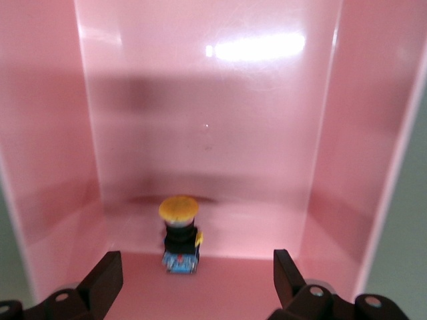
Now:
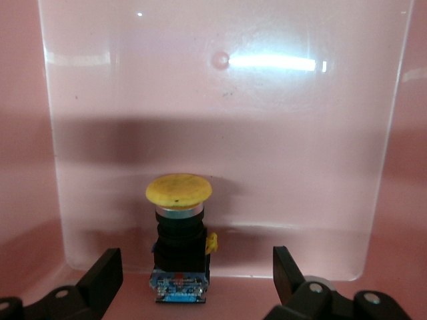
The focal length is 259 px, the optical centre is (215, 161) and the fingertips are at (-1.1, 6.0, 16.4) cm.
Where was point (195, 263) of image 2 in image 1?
[189, 250]
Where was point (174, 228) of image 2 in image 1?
[176, 232]
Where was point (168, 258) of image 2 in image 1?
[172, 247]
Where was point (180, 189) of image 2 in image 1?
[179, 210]
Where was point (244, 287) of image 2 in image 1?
[221, 263]
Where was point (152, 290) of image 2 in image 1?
[163, 265]
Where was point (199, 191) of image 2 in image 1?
[190, 211]
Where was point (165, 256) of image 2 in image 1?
[170, 246]
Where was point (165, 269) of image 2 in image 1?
[171, 252]
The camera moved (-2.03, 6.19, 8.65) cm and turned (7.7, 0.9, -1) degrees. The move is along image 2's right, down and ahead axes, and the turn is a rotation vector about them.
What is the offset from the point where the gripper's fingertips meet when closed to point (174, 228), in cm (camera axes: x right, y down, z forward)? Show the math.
Same point in image 1: (176, 232)
Lens distortion: small
Corrected for the turn = (176, 232) rotated by (-7.7, -0.9, 1) degrees = (168, 271)
Parallax in y = 271 - 228 = 43 px
Pixels from centre = 271 - 161 = 110 px
Depth = (focal length * move down - pixels from centre * move ahead) / parallax = (259 * 6.19 - 110 * 8.65) / 43 = (1603.21 - 951.5) / 43 = 651.71 / 43 = 15.2 cm
Right of the camera = (x - centre x) * depth / focal length = (174 - 215) * 15.2 / 259 = -2.4 cm
Down from the camera = (y - centre y) * depth / focal length = (228 - 161) * 15.2 / 259 = 3.9 cm
Offset = (right, down, depth) - fingertips = (-2.4, 3.9, 15.2) - (-1.1, 6.0, 16.4) = (-1.3, -2.1, -1.2) cm
Would the fingertips close on that exact spot? no
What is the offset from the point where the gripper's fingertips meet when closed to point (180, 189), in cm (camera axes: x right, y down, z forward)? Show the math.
Same point in image 1: (179, 210)
Lens distortion: small
Corrected for the turn = (179, 210) rotated by (-7.7, -0.9, 1) degrees = (172, 247)
Parallax in y = 247 - 189 = 58 px
Pixels from centre = 247 - 161 = 86 px
Depth = (focal length * move down - pixels from centre * move ahead) / parallax = (259 * 6.19 - 86 * 8.65) / 58 = (1603.21 - 743.9) / 58 = 859.31 / 58 = 14.8 cm
Right of the camera = (x - centre x) * depth / focal length = (180 - 215) * 14.8 / 259 = -2.0 cm
Down from the camera = (y - centre y) * depth / focal length = (189 - 161) * 14.8 / 259 = 1.6 cm
Offset = (right, down, depth) - fingertips = (-2.0, 1.6, 14.8) - (-1.1, 6.0, 16.4) = (-0.9, -4.4, -1.6) cm
Would the fingertips close on that exact spot? no
